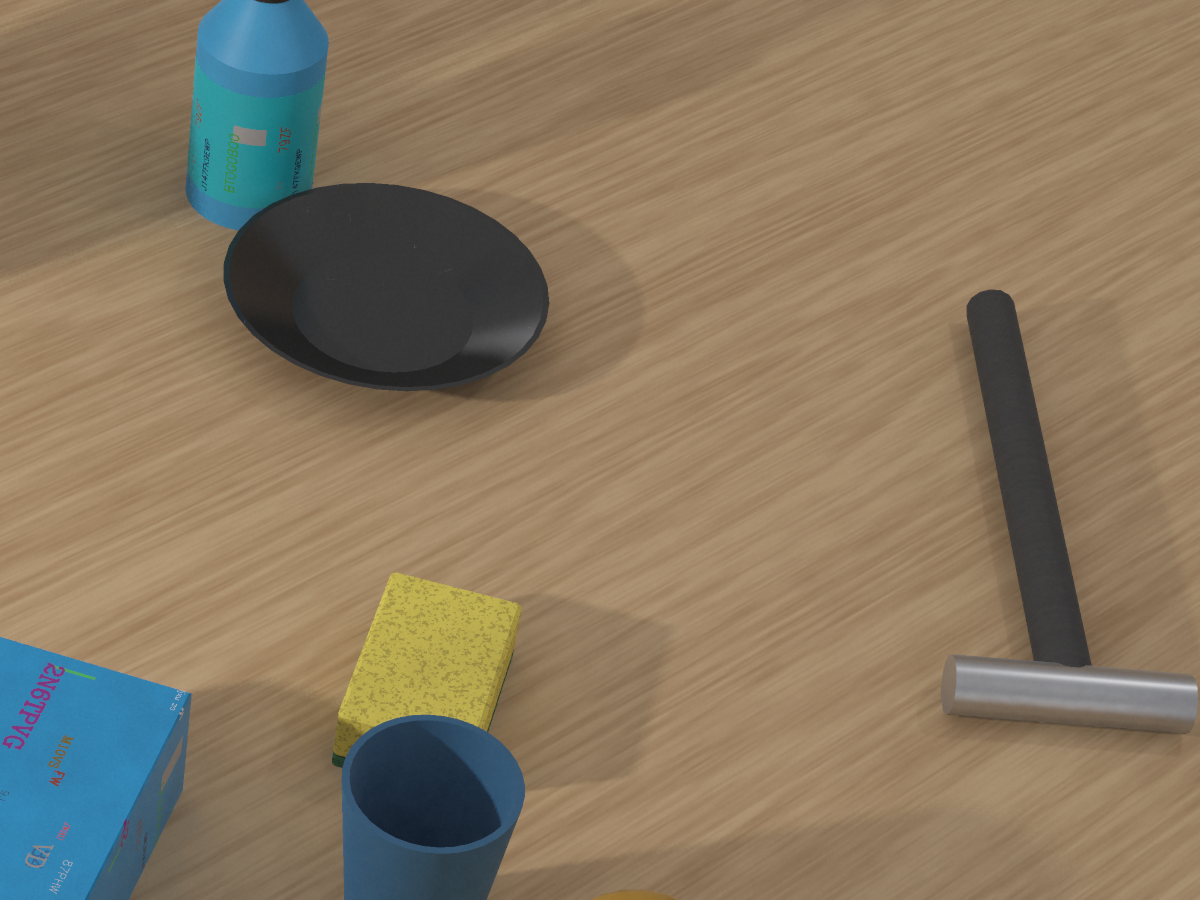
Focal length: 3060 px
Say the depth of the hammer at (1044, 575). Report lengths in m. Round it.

About 1.4 m

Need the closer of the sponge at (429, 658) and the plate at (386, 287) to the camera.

The sponge

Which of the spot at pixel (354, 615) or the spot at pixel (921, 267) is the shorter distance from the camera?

The spot at pixel (354, 615)

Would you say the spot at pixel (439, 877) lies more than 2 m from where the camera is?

Nope

